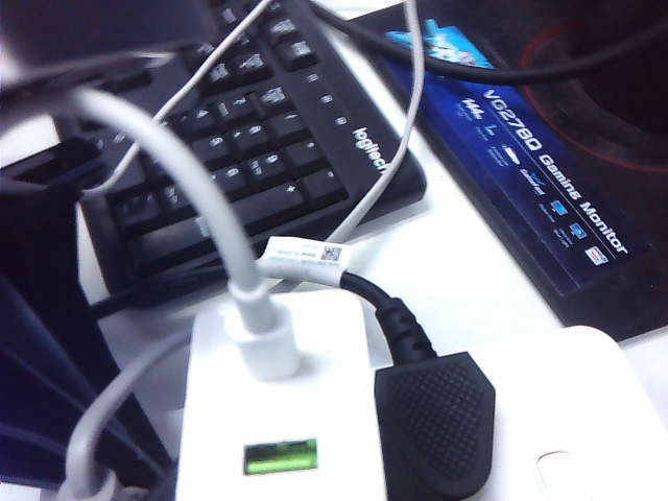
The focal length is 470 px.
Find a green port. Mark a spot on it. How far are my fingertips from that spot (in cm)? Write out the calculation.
Where the fingertips would meet: at (295, 433), depth ~ 9.6 cm
Green port: at (282, 456), depth ~ 8.1 cm
Ahead = object depth - fingertip depth = 8.1 - 9.6 = -1.5 cm
Right of the fingertips ~ -0.1 cm
Down from the fingertips ~ -0.2 cm
Distance = sqrt(ahead**2 + right**2 + down**2) = sqrt((-1.5)**2 + (-0.1)**2 + (-0.2)**2) = 1.5 cm
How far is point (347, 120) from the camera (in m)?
0.234
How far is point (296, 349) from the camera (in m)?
0.087
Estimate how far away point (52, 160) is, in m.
0.171
